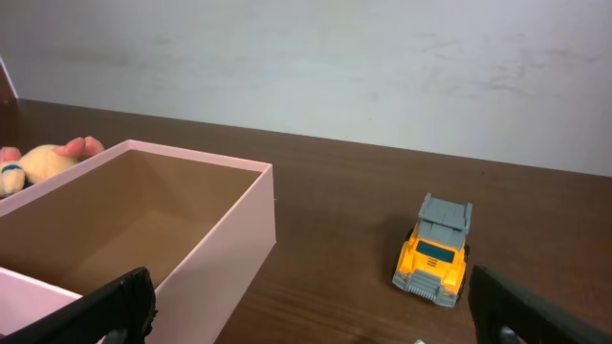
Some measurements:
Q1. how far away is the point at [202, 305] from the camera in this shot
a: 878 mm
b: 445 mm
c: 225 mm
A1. c

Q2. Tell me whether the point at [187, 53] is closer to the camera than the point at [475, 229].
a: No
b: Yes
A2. a

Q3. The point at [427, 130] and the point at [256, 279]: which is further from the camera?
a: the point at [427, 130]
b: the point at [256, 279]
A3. a

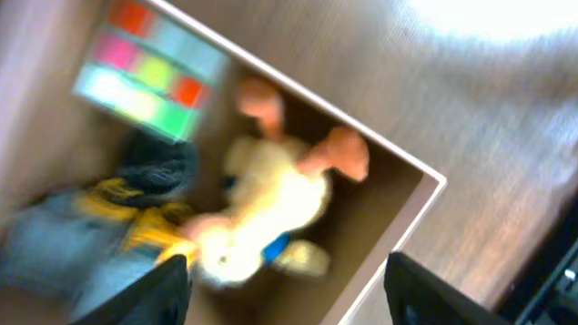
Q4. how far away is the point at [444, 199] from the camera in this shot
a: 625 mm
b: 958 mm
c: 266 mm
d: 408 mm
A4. c

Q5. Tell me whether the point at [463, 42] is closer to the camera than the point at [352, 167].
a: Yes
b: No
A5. b

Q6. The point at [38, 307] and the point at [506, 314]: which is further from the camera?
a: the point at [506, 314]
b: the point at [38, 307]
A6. a

